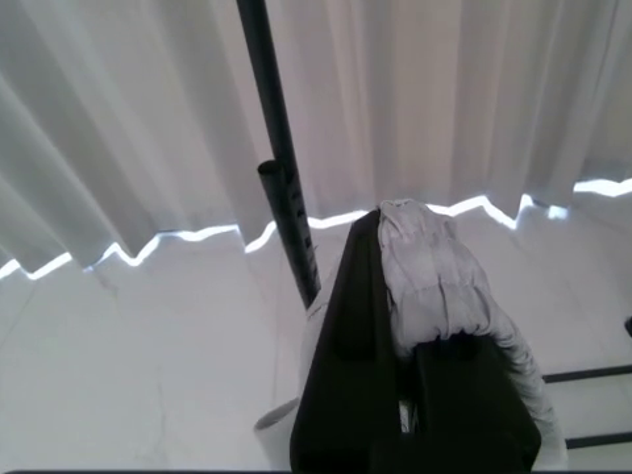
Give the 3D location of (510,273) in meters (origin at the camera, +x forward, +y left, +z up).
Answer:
(1.175, -0.552, -0.103)

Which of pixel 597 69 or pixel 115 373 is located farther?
pixel 115 373

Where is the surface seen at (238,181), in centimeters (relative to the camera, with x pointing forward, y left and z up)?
(125.1, 21.5, 16.0)

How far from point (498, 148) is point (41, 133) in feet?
3.95

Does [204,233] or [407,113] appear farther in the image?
[204,233]

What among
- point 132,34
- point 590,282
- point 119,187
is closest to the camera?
point 132,34

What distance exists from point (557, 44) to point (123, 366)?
53.28 inches

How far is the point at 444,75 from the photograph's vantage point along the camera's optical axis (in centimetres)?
105.7

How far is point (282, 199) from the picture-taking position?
0.40 meters

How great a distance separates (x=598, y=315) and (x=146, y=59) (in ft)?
4.17

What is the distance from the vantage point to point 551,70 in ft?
3.36

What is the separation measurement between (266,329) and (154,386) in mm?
305

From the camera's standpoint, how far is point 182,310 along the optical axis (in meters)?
1.25

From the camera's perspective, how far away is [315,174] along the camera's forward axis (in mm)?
1277

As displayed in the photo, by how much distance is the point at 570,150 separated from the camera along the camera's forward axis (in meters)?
1.15

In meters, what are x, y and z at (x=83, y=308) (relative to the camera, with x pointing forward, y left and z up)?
(1.306, 0.673, -0.210)

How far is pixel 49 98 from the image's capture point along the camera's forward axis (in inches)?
42.71

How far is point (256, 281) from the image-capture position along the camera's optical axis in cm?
128.9

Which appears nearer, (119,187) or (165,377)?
(165,377)

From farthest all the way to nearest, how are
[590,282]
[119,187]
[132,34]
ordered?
1. [119,187]
2. [590,282]
3. [132,34]

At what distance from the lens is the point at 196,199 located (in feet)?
4.37

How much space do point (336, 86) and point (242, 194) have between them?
0.42 metres

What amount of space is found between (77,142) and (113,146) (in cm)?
8.7
